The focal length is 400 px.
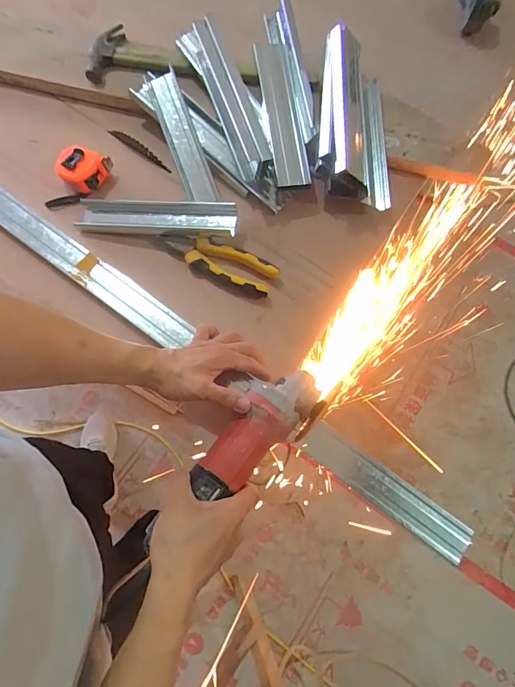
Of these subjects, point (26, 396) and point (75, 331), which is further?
point (26, 396)

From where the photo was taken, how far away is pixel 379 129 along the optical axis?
25.44 inches

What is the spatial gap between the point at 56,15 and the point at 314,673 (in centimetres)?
159.9

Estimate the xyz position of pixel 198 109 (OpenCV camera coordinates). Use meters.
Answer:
(-0.093, -0.370, 0.629)

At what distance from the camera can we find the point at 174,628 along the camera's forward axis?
12.79 inches

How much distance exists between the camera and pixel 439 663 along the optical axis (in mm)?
1048

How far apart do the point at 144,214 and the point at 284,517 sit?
3.133 ft

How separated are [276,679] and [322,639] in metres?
0.42

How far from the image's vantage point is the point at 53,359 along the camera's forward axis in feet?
1.23

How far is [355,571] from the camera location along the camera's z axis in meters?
1.14

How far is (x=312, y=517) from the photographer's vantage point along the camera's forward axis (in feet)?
3.90

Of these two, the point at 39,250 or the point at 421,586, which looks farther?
the point at 421,586

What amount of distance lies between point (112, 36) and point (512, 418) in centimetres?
145.0

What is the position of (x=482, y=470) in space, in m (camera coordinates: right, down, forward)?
(0.701, 0.396, 1.239)

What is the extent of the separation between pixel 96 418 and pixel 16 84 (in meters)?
0.89

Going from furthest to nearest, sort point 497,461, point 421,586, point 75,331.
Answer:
point 497,461 → point 421,586 → point 75,331

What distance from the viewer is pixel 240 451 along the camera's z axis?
44.2 centimetres

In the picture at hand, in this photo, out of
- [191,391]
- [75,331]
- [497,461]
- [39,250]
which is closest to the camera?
[75,331]

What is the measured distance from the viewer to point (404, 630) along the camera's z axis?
107.7 cm

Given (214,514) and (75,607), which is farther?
(214,514)

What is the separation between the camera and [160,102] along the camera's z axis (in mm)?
615

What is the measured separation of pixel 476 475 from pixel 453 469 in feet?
0.23

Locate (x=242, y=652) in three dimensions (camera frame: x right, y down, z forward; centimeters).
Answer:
(-3.2, 66.2, 85.1)
